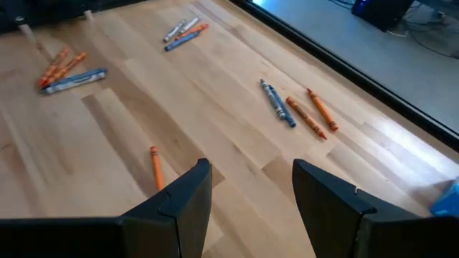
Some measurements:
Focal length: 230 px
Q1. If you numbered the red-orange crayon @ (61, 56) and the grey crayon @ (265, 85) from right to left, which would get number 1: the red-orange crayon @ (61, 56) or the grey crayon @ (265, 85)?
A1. the grey crayon

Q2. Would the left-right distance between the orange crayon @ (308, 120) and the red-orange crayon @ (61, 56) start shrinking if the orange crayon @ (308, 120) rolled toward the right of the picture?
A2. no

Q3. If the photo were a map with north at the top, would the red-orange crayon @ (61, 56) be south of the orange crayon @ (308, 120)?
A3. no

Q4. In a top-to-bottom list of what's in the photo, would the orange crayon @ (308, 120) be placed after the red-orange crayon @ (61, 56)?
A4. yes

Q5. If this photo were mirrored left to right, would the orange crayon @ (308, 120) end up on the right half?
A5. no

